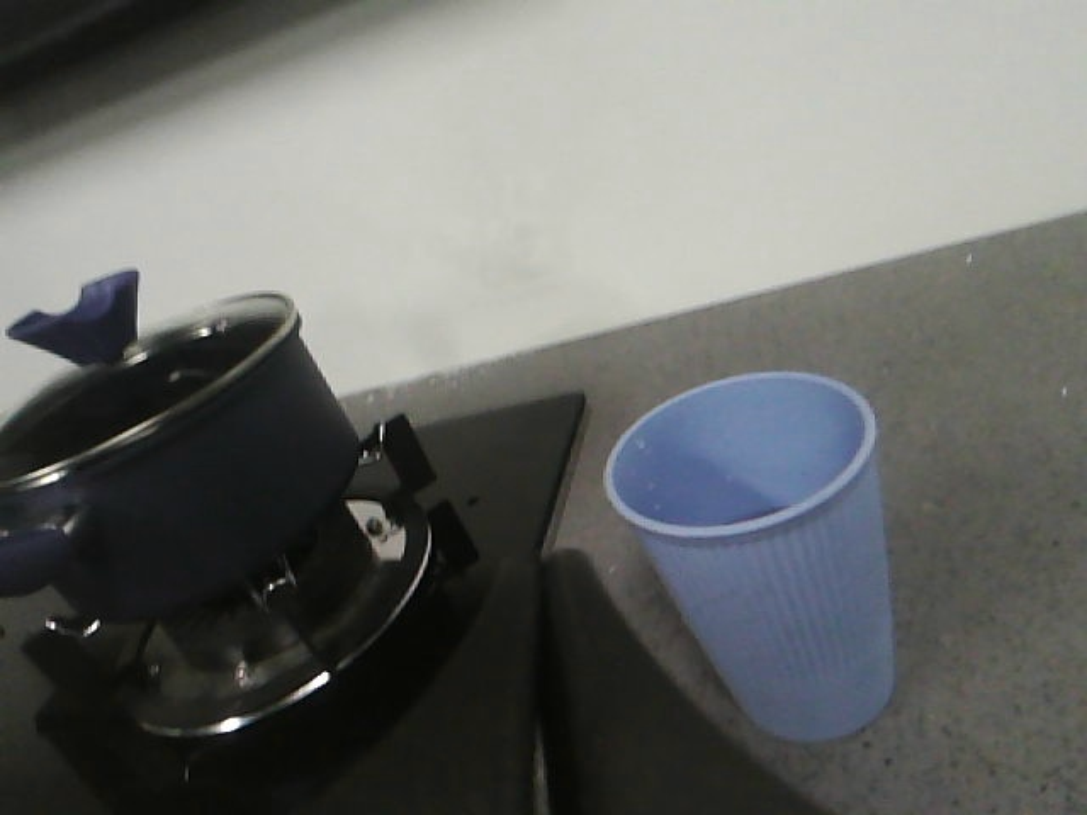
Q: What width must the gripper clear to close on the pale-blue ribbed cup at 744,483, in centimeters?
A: 6.7 centimeters
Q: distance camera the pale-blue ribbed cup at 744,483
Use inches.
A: 11.9 inches
